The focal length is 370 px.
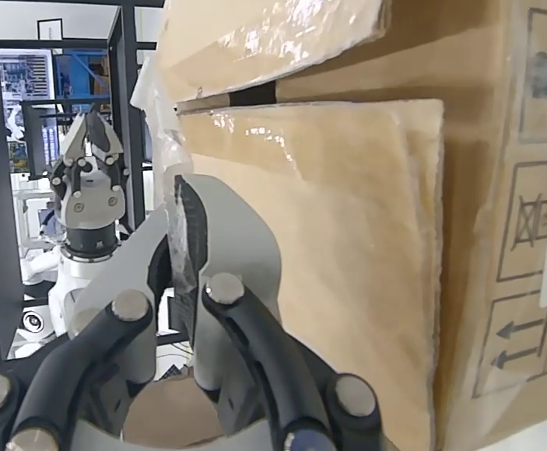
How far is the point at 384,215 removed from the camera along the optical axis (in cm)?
12.5

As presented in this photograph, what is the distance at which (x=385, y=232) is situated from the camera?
126mm

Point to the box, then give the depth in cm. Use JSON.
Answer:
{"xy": [480, 7], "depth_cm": 9.9}

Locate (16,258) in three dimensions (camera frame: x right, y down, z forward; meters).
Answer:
(-0.638, 0.099, 0.840)

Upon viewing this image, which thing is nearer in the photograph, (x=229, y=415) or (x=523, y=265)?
(x=229, y=415)

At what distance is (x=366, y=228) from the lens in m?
0.13

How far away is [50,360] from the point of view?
2.75 inches

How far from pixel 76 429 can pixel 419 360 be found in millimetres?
102

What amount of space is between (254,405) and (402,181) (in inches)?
2.80

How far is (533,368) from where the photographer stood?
140mm

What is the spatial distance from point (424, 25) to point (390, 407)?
0.13 metres

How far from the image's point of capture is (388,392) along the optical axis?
147 millimetres

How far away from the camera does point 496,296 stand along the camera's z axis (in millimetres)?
120

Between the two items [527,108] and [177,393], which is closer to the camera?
[527,108]

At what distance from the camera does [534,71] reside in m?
0.10

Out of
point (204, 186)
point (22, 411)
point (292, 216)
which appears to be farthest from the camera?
point (292, 216)

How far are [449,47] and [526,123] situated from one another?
0.090 ft

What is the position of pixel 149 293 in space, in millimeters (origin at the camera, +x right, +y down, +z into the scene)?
(-30, 18, 88)
